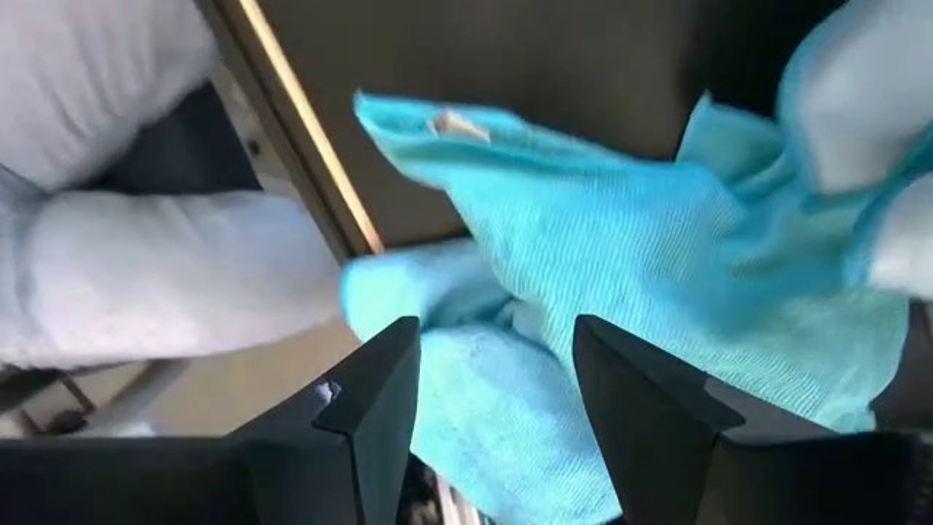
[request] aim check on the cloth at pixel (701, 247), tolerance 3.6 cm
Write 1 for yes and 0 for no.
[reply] 0
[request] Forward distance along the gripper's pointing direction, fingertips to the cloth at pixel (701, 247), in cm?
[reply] 7.4 cm
